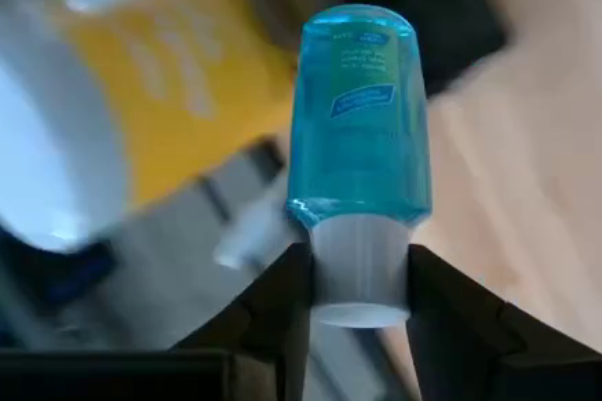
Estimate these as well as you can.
(1) Measure the width of the white cap @ column 358, row 241 from the image. Use inches.
Solution: 0.7 in
(2) Along the viewing direction, how far away is the white cap @ column 358, row 241?
A: 16.1 in
B: 3.7 in
C: 33.8 in
D: 7.7 in
Solution: B
